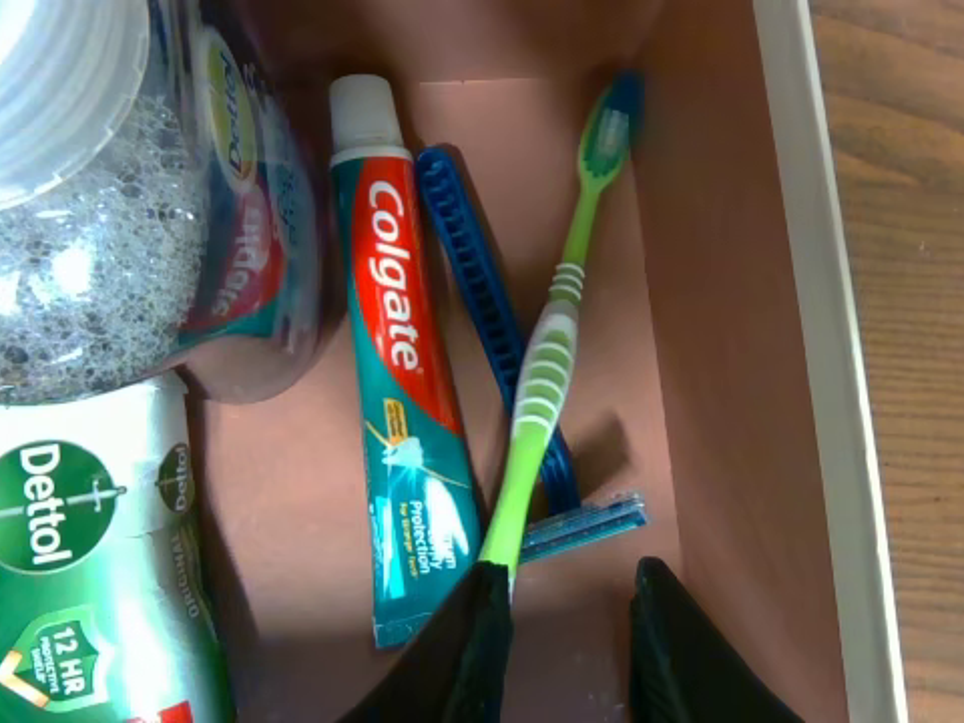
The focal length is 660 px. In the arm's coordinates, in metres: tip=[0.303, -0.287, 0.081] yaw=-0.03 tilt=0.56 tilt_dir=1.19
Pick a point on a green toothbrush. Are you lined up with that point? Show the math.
Green toothbrush: pixel (617, 113)
Where the gripper would land: (486, 511)
Offset right in the picture ≈ 0.038 m
Offset up in the picture ≈ 0.112 m
Picture right, in the arm's axes = (cos(yaw), sin(yaw)) = (cos(-0.03), sin(-0.03)) = (1.000, -0.030)
Picture up, in the arm's axes = (-sin(yaw), cos(yaw)) = (0.030, 1.000)
Move = offset right * picture right + offset up * picture up = 0.038 * (1.000, -0.030) + 0.112 * (0.030, 1.000) = (0.041, 0.111) m
Target = tip + move = (0.303, -0.287) + (0.041, 0.111) = (0.344, -0.176) m
Length of the move = sqrt(0.041^2 + 0.111^2) = 0.118 m
Lined up (within 0.02 m)? 0.118 >= 0.02, so no
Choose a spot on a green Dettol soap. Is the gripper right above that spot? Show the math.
Green Dettol soap: pixel (59, 623)
Where the gripper would land: (486, 511)
Offset right in the picture ≈ -0.090 m
Offset up in the picture ≈ -0.019 m
Picture right, in the arm's axes = (cos(yaw), sin(yaw)) = (cos(-0.03), sin(-0.03)) = (1.000, -0.030)
Picture up, in the arm's axes = (-sin(yaw), cos(yaw)) = (0.030, 1.000)
Move = offset right * picture right + offset up * picture up = -0.090 * (1.000, -0.030) + (-0.019) * (0.030, 1.000) = (-0.091, -0.016) m
Target = tip + move = (0.303, -0.287) + (-0.091, -0.016) = (0.212, -0.303) m
Length of the move = sqrt((-0.091)^2 + (-0.016)^2) = 0.092 m
Lined up (within 0.02 m)? 0.092 >= 0.02, so no
